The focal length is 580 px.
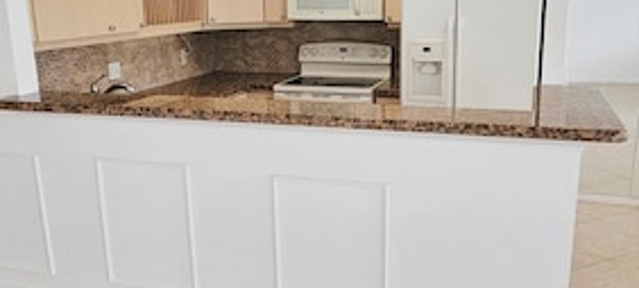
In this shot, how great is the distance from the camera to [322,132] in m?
2.17

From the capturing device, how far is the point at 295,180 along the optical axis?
2.27 metres

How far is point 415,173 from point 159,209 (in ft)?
3.76

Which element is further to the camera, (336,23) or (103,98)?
(336,23)

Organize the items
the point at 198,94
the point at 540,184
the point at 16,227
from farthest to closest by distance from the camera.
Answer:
the point at 198,94
the point at 16,227
the point at 540,184

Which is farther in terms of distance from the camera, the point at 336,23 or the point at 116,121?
the point at 336,23

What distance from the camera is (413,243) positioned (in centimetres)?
219

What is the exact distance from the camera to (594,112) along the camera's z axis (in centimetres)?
203

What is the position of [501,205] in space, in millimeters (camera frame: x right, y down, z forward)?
(642, 211, 2032)

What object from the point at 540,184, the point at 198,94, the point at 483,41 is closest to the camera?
the point at 540,184

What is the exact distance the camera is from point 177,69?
4.56m

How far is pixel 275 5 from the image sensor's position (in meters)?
4.35

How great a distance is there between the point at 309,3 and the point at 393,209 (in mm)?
2370

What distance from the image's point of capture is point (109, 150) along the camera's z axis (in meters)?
2.55

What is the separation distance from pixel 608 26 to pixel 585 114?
436cm

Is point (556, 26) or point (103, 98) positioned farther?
point (556, 26)

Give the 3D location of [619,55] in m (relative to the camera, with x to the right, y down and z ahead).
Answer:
(2.70, -0.80, 5.14)

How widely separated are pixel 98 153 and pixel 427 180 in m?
1.45

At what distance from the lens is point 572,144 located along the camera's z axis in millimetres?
1884

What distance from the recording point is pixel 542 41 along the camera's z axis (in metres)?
3.38

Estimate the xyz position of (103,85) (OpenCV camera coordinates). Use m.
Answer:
(-1.43, -0.40, 3.84)

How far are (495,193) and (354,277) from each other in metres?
0.66

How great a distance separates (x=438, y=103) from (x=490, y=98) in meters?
0.31
